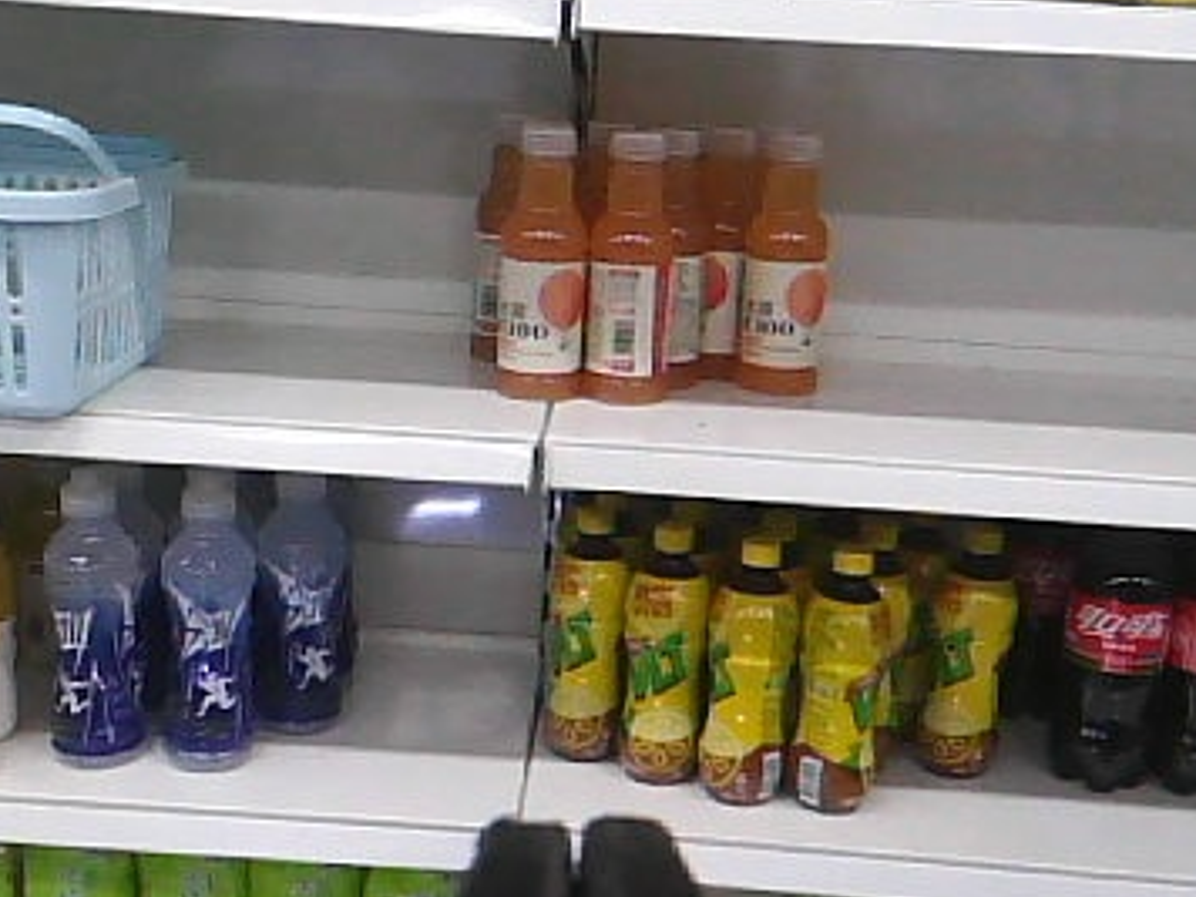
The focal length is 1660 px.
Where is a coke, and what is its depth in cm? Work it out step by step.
Location: (1113, 646)
Opposite edges: (1064, 653), (1160, 667)
Span in the image = √((1160 − 1064)² + (667 − 653)²) = 97 px
Real span ≈ 7.2 cm
Distance = focal length × real span / span in the image = 1660 × 7.2 / 97 = 123.2 cm
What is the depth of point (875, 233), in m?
1.41
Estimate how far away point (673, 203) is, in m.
1.25
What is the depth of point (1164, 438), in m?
1.22
